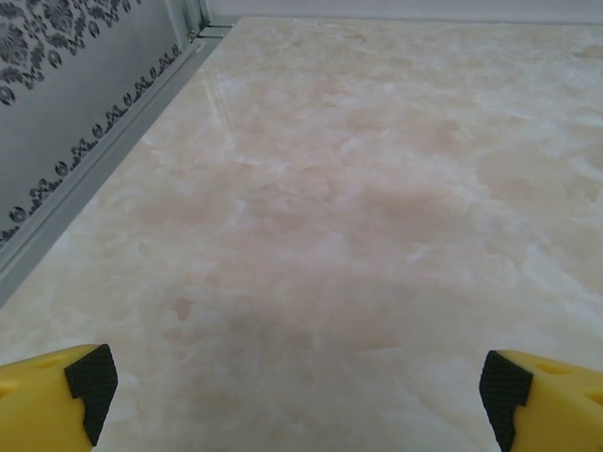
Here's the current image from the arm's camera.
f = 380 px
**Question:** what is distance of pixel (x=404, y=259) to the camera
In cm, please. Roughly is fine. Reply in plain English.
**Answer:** Pixel (x=404, y=259) lies at roughly 22 cm from the camera.

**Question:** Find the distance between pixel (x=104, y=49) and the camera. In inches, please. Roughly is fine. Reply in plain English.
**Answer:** From where the picture was taken, pixel (x=104, y=49) is about 15 in away.

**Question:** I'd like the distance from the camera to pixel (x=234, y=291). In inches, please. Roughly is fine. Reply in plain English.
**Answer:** Along the camera's viewing axis, pixel (x=234, y=291) is 8 in out.

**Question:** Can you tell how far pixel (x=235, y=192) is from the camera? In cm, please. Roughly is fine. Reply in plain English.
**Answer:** Measured from the camera, pixel (x=235, y=192) is 26 cm away.

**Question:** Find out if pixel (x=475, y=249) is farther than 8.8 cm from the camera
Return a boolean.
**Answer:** True

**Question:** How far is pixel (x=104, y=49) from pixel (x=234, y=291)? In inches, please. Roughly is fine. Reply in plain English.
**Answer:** From pixel (x=104, y=49) to pixel (x=234, y=291) it is 13 in.

